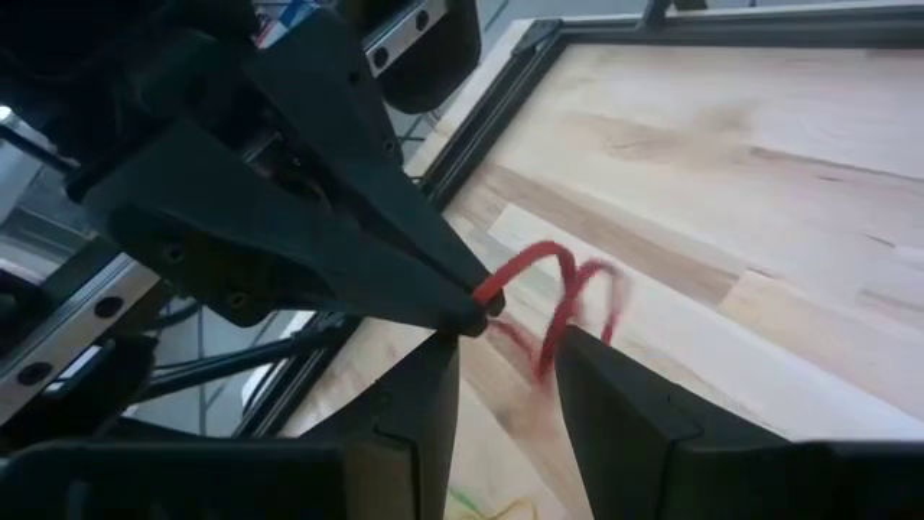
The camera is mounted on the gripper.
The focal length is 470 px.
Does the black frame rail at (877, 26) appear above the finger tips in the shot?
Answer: yes
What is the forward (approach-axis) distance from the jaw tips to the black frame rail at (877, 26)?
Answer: roughly 10.9 in
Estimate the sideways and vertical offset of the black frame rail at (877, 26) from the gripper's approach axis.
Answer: 11.3 in to the right, then 3.8 in up
